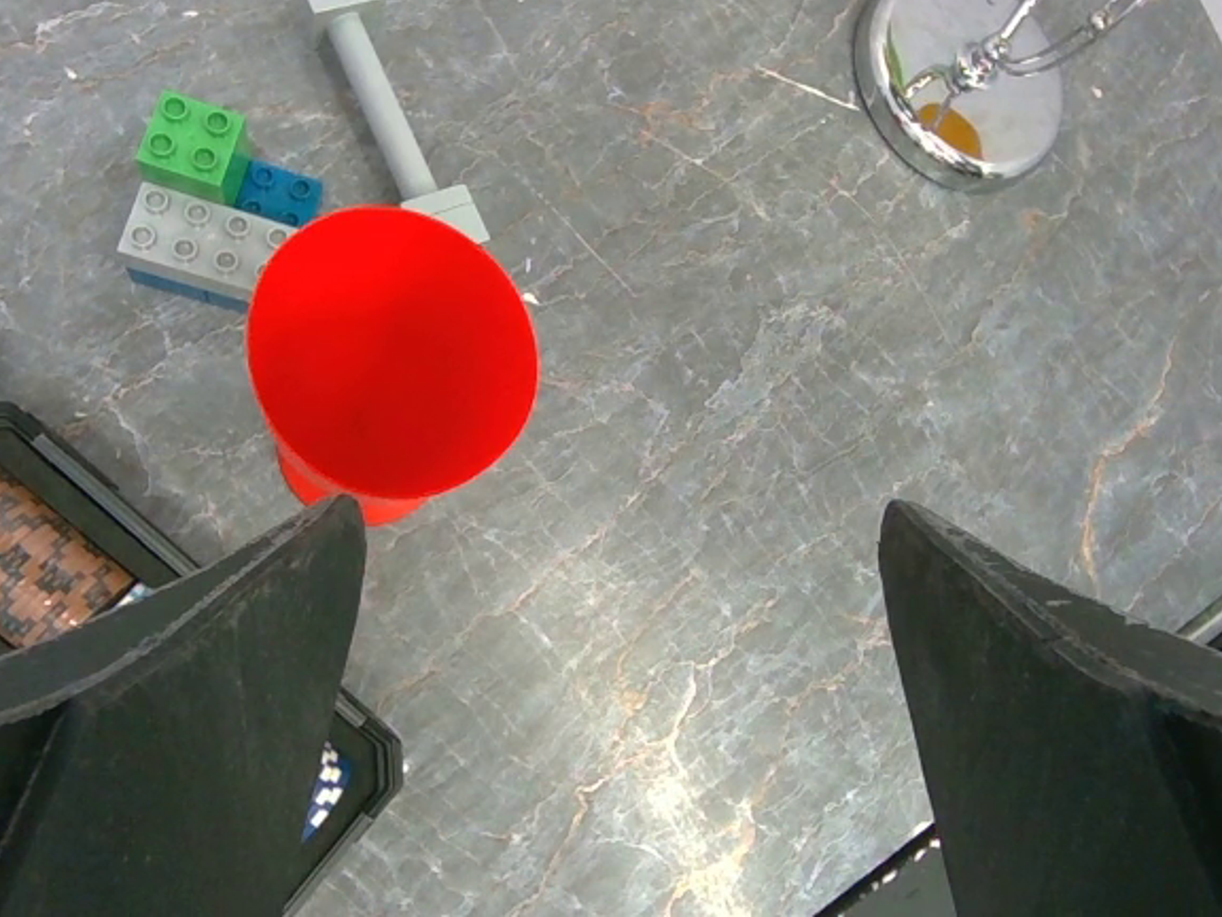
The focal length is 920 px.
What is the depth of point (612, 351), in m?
0.461
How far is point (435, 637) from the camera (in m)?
0.406
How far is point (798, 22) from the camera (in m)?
0.543
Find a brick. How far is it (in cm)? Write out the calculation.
Location: (194, 153)
Opposite edges: (181, 192), (210, 105)
Apparent span = sqrt((210 - 181)^2 + (192 - 105)^2) = 92 px
Actual span: about 3.5 cm
Depth = focal length * actual span / apparent span = 920 * 3.5 / 92 = 35.0 cm
